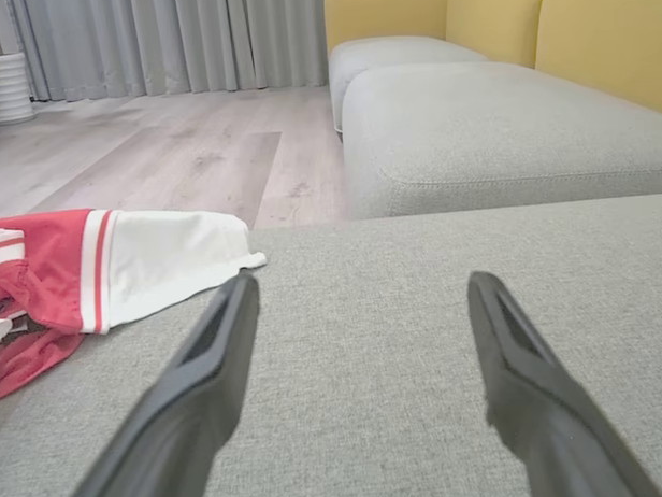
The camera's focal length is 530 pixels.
Looking through the camera, the surface at (x=283, y=242) is about forty-three centimetres away.
Measured from the camera, the surface at (x=142, y=323) is thirty-three centimetres away.
The surface at (x=389, y=152) is at a depth of seventy-nine centimetres.
